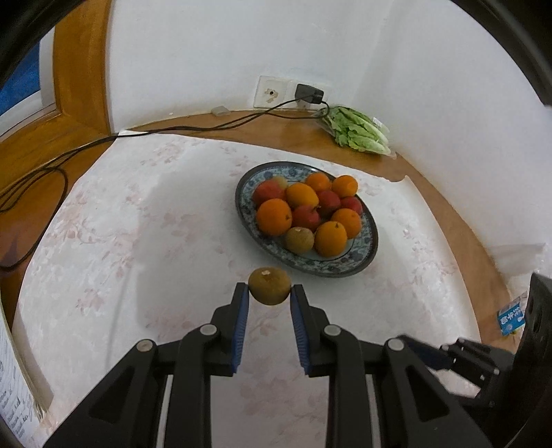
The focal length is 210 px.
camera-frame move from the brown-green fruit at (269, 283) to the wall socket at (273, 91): 0.01 metres right, 0.39 metres up and 0.32 metres forward
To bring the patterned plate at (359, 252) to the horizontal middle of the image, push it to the left.
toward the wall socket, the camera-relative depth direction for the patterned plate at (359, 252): farther
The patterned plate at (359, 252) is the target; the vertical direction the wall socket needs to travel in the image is down.
